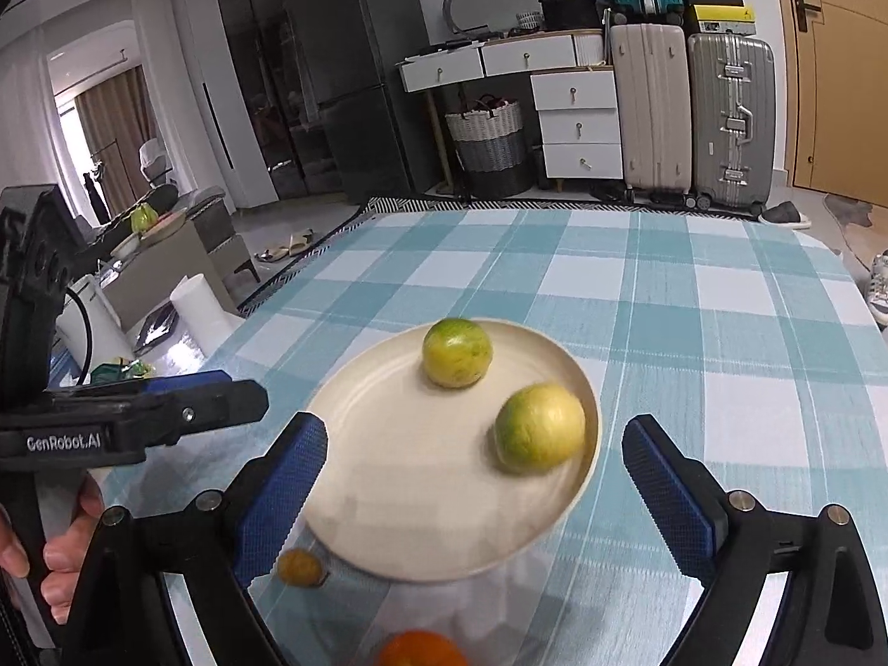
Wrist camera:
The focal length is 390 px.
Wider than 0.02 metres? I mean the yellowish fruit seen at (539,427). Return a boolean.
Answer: true
